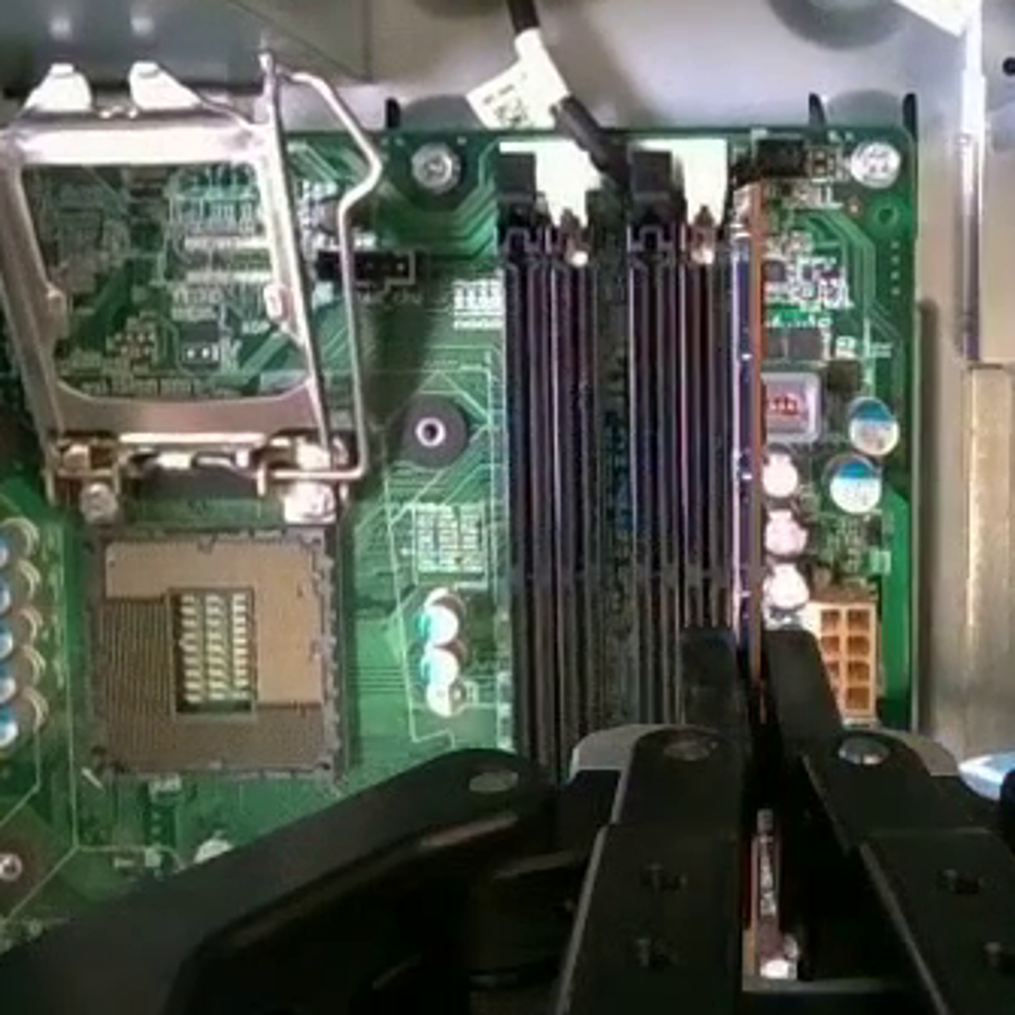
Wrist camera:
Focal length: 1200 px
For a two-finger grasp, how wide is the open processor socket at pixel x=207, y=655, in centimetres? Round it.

Close to 4 centimetres.

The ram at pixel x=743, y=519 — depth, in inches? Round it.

Its depth is about 7 inches.

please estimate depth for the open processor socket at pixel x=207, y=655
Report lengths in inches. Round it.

It's 8 inches away.

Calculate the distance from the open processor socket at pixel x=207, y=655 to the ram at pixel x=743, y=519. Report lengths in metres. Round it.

Estimated: 0.09 metres.

